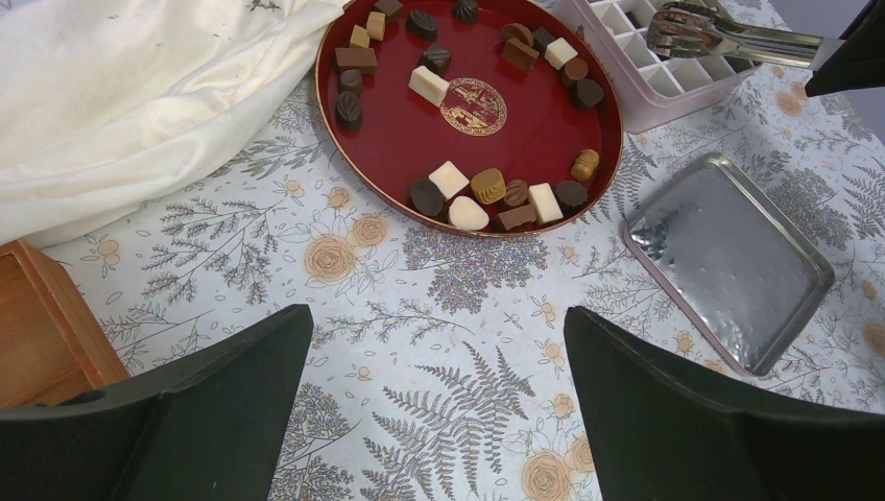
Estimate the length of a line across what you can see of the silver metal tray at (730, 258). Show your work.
Real size ≈ 19.0 cm
Edges: (665, 186), (797, 334)
Size in pixels = √((797 - 665)² + (334 - 186)²) = 198 px
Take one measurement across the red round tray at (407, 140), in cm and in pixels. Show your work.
Real size ≈ 29.4 cm
Edges: (324, 117), (620, 117)
Size in pixels = 620 - 324 = 296 px
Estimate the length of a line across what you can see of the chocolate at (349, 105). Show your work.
Real size ≈ 3.5 cm
Edges: (349, 92), (349, 130)
Size in pixels = 130 - 92 = 38 px
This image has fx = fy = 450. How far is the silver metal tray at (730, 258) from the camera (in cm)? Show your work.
Distance = focal length · real size / size in pixels = 450 · 19.0 / 198 = 43.2 cm
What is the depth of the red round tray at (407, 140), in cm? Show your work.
Distance = focal length · real size / size in pixels = 450 · 29.4 / 296 = 44.7 cm
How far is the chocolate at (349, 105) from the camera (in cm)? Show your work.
Distance = focal length · real size / size in pixels = 450 · 3.5 / 38 = 41.4 cm
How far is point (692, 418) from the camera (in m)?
0.074
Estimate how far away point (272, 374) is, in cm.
11.7
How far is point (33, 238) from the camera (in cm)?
29.3
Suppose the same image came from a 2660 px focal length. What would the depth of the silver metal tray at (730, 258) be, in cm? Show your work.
Distance = focal length · real size / size in pixels = 2660 · 19.0 / 198 = 255.3 cm
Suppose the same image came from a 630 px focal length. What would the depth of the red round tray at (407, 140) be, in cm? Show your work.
Distance = focal length · real size / size in pixels = 630 · 29.4 / 296 = 62.6 cm
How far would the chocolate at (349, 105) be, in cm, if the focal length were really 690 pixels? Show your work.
Distance = focal length · real size / size in pixels = 690 · 3.5 / 38 = 63.6 cm
